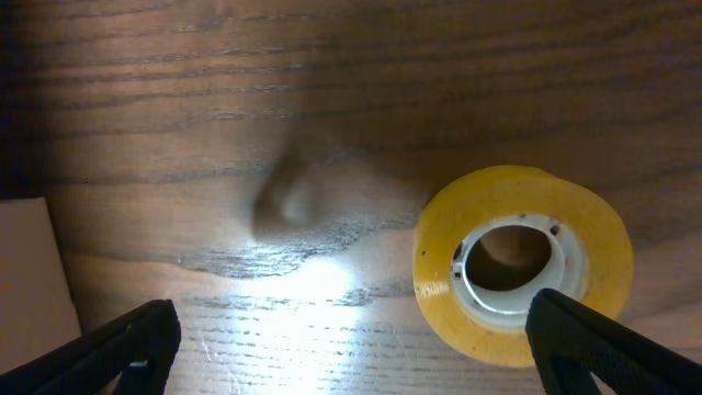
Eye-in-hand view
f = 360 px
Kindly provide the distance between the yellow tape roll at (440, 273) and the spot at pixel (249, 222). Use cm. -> 6.7 centimetres
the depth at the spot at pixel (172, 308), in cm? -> 9.3 centimetres
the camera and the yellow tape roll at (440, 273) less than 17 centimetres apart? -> yes
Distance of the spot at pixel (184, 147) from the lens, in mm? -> 123 millimetres
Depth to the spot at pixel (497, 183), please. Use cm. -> 9.1 centimetres
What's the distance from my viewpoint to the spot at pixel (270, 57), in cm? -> 11.1 centimetres
